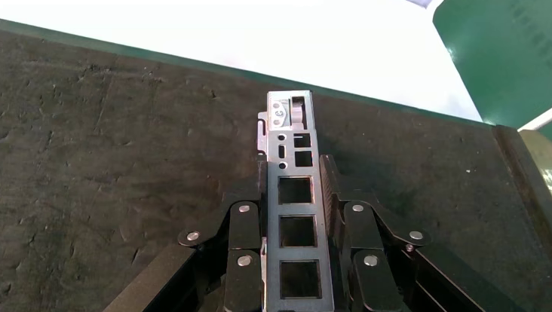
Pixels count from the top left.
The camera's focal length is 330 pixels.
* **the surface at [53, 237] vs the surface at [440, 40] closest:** The surface at [53, 237]
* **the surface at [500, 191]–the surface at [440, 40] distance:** 47.2 centimeters
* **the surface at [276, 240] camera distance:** 14.2 centimeters
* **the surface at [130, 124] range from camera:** 18.5 centimeters
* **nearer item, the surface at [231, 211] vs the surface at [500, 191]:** The surface at [231, 211]
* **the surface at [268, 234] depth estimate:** 14.2 centimeters
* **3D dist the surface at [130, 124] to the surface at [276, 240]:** 10.8 centimeters
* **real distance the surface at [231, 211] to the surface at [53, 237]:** 8.8 centimeters
